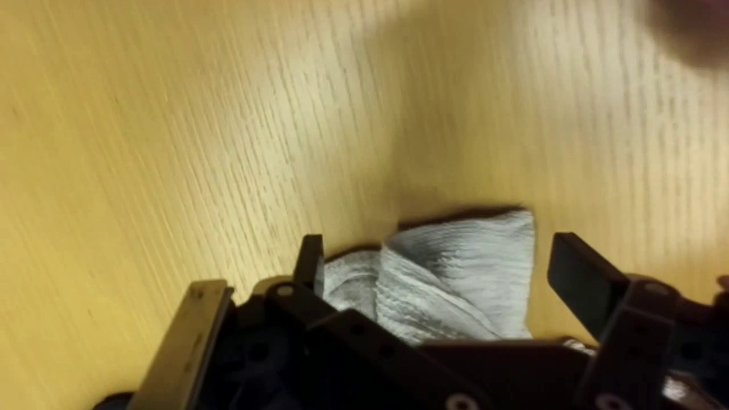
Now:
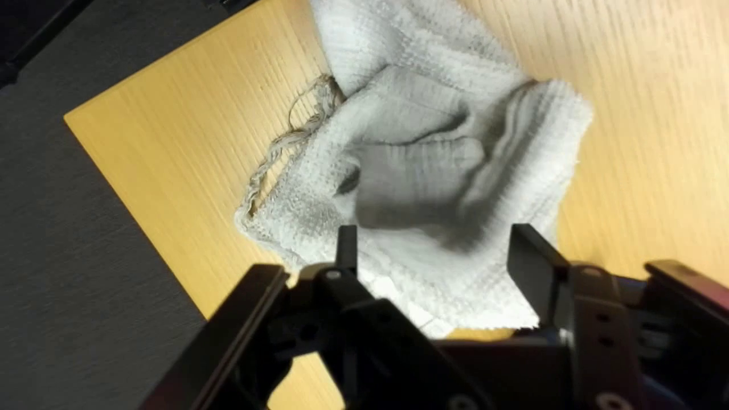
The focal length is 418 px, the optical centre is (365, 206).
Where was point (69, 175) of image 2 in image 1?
out of view
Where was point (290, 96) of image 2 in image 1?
out of view
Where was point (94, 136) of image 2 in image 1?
out of view
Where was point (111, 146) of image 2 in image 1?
out of view
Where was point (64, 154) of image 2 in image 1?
out of view
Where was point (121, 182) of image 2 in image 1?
out of view
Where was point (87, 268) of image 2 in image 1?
out of view
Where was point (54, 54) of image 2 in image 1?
out of view
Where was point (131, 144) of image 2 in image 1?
out of view
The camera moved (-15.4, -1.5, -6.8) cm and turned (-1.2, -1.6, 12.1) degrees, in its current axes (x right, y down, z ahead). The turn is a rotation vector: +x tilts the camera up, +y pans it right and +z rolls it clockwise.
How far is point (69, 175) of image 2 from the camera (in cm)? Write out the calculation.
Same point in image 1: out of view, so can't triangulate
Depth by eye: about 120.8 cm
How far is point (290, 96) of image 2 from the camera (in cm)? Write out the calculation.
Same point in image 1: out of view, so can't triangulate
Depth by eye: about 27.7 cm
